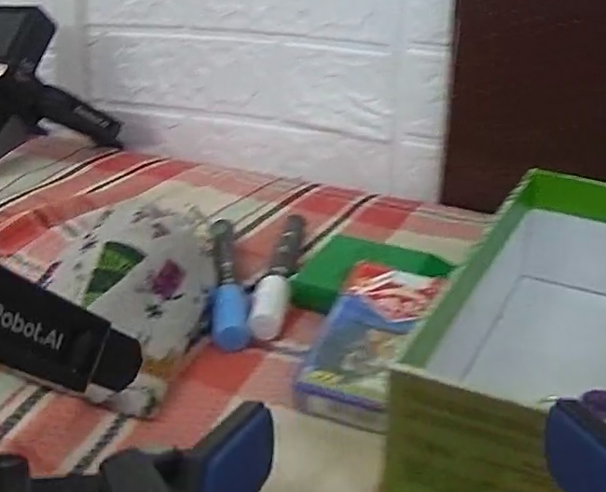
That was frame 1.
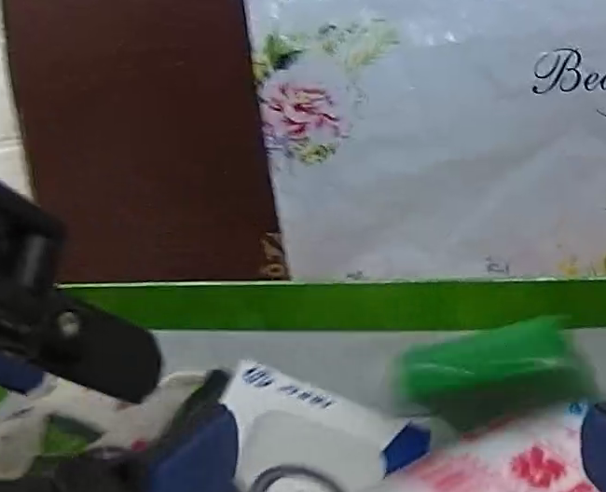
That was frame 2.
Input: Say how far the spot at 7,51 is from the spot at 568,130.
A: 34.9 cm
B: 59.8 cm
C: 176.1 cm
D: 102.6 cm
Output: A
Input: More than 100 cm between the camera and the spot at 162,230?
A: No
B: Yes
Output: A
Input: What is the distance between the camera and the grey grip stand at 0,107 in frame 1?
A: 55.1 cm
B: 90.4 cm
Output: A
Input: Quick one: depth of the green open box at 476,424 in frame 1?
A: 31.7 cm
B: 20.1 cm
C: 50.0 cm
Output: B
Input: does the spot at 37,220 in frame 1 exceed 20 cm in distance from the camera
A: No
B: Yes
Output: B
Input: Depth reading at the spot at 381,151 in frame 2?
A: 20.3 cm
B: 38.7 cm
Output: B
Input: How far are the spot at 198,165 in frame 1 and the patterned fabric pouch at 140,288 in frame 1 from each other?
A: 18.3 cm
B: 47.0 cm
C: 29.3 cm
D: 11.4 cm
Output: C
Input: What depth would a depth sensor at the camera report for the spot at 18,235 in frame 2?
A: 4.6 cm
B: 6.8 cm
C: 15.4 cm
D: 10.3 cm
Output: D
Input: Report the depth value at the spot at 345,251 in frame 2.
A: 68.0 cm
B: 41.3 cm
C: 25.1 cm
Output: B
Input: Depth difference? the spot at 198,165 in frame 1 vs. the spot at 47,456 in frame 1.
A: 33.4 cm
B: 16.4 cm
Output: A
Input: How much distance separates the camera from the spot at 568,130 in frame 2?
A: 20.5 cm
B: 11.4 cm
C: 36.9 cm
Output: C
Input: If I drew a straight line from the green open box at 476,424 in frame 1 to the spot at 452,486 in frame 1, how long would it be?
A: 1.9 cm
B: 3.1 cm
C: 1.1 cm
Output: B
